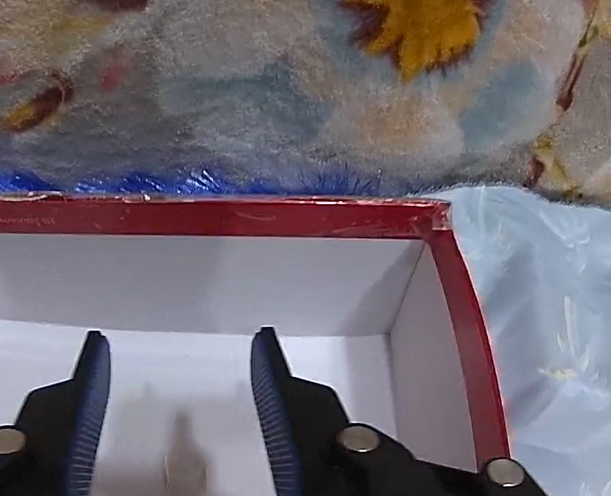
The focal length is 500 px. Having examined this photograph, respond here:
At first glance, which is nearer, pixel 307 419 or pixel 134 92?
pixel 307 419

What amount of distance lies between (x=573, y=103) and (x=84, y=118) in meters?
0.272

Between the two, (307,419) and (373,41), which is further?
(373,41)

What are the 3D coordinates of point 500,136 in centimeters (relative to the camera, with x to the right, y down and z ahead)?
(11.4, -6.0, 26.5)

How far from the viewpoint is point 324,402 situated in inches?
3.69

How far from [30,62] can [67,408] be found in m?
0.190

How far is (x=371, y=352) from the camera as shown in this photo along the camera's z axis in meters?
0.233

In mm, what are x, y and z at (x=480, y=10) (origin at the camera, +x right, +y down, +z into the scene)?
(83, -101, 195)

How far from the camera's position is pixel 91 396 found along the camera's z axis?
8.8 cm

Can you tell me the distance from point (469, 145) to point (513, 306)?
0.090 m

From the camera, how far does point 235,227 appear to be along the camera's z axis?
0.179 metres

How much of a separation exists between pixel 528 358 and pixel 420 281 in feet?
0.272

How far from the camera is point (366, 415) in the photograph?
214 millimetres

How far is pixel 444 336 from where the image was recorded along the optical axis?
16.8 centimetres

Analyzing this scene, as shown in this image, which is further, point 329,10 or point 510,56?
point 510,56

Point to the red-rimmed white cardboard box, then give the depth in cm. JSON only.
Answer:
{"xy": [129, 215], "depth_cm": 17.4}

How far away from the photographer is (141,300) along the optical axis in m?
0.211

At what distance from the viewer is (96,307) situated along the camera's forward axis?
0.216 meters
